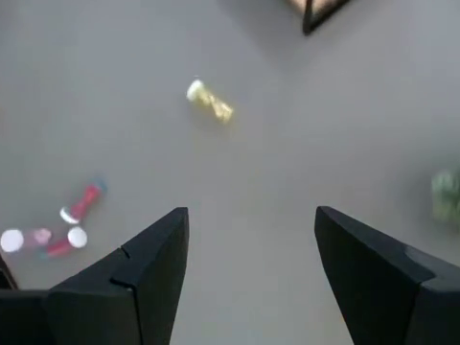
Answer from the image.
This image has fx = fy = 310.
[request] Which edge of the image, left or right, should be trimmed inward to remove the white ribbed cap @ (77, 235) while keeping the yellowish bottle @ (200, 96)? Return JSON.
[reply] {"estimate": "left"}
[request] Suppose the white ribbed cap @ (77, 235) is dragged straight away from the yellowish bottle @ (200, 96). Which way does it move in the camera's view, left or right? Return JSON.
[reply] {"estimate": "left"}
